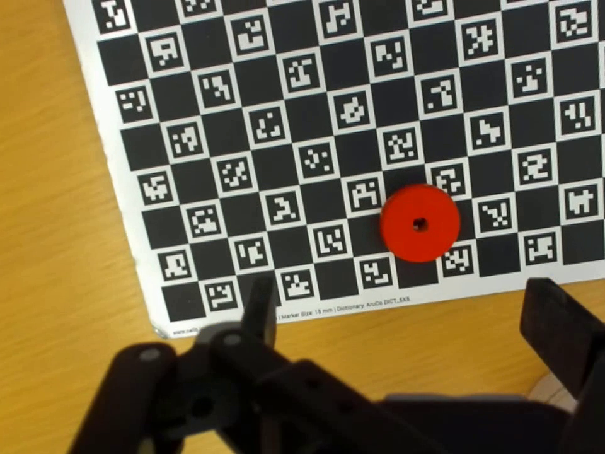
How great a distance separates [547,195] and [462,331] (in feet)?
0.262

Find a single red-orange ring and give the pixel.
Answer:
(419, 222)

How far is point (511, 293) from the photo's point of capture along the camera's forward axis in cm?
23.3

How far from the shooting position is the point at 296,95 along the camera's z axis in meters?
0.213

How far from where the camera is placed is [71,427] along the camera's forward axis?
0.268 m

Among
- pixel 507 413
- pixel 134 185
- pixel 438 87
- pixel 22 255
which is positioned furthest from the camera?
pixel 22 255

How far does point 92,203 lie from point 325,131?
0.128 m

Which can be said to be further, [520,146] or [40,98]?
[40,98]

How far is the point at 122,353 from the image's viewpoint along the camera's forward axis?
0.357 ft

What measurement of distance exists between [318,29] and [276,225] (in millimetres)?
92

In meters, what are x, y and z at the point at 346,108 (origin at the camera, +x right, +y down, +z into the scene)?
(0.020, -0.054, 0.213)

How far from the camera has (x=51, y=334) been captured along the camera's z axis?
0.851 feet

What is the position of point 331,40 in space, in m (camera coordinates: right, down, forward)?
(0.013, -0.083, 0.207)

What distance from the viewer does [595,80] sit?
0.202 meters

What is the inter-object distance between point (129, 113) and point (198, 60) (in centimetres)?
4.1

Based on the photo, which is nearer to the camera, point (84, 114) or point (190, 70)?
point (190, 70)

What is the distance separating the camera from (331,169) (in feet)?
0.721

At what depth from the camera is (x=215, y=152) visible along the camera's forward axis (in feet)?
0.728
